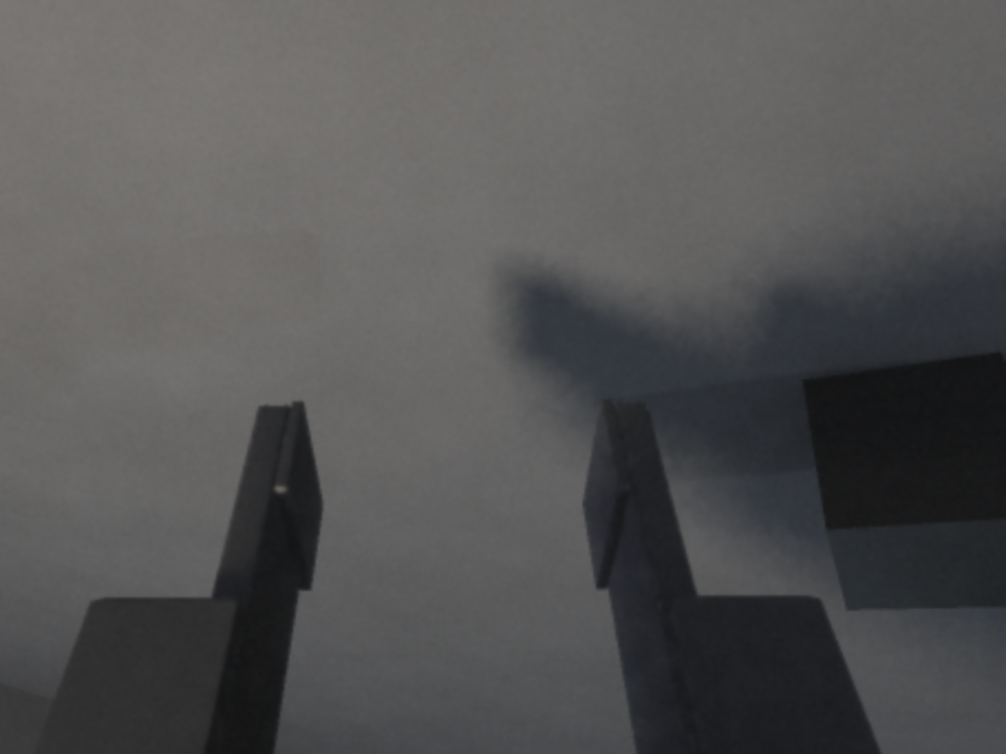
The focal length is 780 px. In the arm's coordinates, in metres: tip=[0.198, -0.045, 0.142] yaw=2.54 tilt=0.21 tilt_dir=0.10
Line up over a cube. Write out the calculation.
Cube: at (914, 481)
Where the gripper would land: (495, 223)
Offset right in the picture ≈ 0.074 m
Offset up in the picture ≈ -0.025 m
Picture right, in the arm's axes = (cos(yaw), sin(yaw)) = (cos(2.54), sin(2.54)) = (-0.824, 0.566)
Picture up, in the arm's axes = (-sin(yaw), cos(yaw)) = (-0.566, -0.824)
Move = offset right × picture right + offset up × picture up = 0.074 × (-0.824, 0.566) + (-0.025) × (-0.566, -0.824) = (-0.047, 0.062) m
Goal = tip + move = (0.198, -0.045) + (-0.047, 0.062) = (0.151, 0.017) m
Distance to move = √((-0.047)² + 0.062²) = 0.078 m
Lined up before moving (within 0.02 m)? 0.078 ≥ 0.02, so no
